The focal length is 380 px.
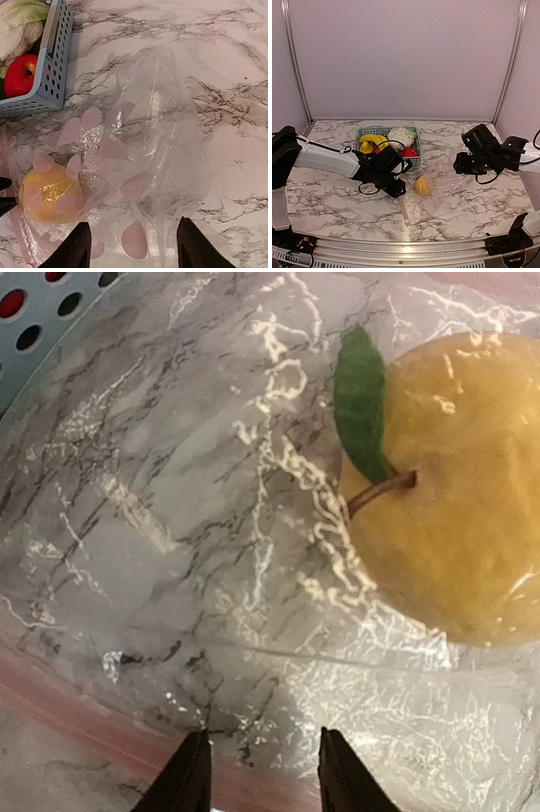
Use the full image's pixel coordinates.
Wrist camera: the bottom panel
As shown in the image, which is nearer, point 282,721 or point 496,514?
point 496,514

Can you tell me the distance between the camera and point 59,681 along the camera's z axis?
0.305 ft

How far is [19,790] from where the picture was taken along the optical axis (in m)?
0.084

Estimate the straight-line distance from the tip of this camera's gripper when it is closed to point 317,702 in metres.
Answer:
0.024

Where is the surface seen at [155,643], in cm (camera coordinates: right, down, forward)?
(-3.2, 2.8, 10.1)

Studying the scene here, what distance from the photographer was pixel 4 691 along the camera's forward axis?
88 millimetres

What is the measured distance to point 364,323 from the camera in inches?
5.06

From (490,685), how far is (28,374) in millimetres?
193

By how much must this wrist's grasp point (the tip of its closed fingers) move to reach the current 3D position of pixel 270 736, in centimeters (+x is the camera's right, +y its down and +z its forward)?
(0.2, 0.4, 1.2)

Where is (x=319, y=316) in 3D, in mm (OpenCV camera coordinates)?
(19, -84, 125)

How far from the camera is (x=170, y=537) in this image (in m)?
0.105

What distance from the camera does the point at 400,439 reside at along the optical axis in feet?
0.234

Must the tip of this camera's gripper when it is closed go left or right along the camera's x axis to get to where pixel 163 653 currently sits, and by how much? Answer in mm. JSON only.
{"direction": "left", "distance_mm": 29}

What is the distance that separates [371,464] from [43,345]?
0.096 metres

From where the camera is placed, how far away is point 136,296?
0.362ft

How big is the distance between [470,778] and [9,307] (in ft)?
0.703

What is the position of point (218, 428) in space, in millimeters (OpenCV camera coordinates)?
(-15, -34, 111)

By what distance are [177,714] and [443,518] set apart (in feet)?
0.284

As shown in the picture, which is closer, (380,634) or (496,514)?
(496,514)

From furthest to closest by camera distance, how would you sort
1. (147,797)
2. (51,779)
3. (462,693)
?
1. (462,693)
2. (51,779)
3. (147,797)

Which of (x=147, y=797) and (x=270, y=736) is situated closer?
(x=147, y=797)

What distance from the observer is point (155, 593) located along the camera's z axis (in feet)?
0.335

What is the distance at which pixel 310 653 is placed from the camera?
4.31 inches

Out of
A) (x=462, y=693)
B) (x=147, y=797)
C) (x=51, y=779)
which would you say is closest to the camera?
(x=147, y=797)

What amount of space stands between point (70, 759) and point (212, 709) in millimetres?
48

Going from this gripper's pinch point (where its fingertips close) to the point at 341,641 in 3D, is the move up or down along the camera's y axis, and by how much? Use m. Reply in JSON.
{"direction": "up", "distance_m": 0.025}

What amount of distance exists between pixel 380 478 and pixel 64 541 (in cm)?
8.5
